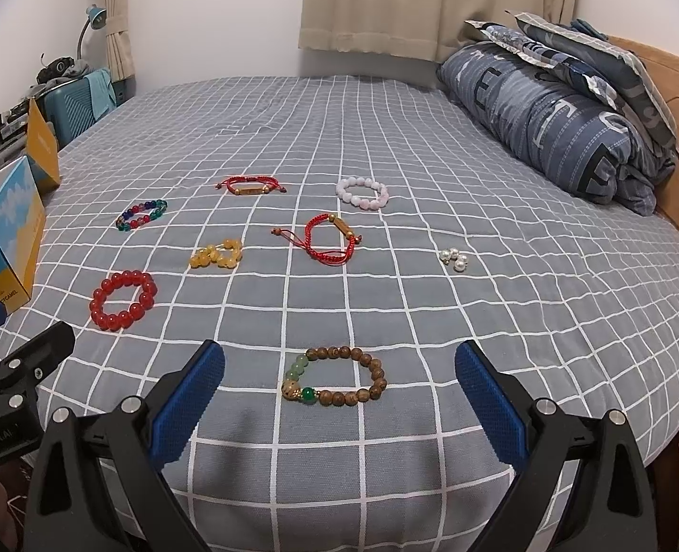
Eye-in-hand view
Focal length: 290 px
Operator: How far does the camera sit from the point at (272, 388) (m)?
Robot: 0.174 metres.
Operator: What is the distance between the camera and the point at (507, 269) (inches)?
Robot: 11.0 inches.
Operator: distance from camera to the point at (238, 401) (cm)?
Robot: 16.4 centimetres.
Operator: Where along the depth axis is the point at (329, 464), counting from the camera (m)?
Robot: 0.141 metres.
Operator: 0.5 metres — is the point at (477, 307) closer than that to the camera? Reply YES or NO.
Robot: YES.
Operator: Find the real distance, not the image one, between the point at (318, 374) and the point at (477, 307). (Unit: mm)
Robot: 151 millimetres.
